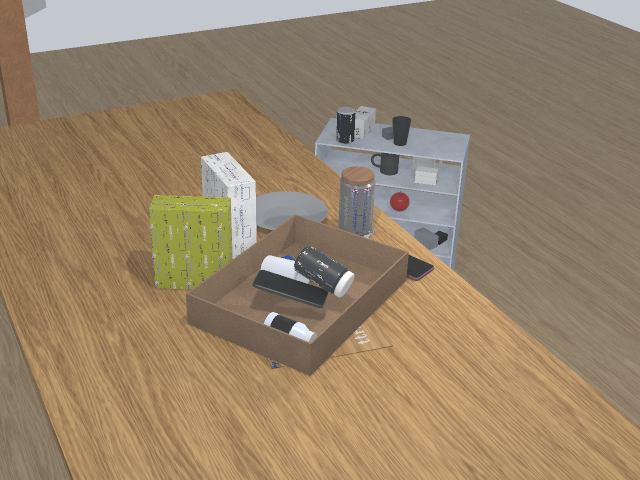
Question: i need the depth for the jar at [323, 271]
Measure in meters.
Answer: roughly 1.81 metres

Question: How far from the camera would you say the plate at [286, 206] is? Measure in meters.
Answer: roughly 2.25 metres

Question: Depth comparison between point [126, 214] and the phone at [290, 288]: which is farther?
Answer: point [126, 214]

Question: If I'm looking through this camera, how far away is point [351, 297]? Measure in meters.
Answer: roughly 1.90 metres

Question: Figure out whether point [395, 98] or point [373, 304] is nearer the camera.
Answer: point [373, 304]

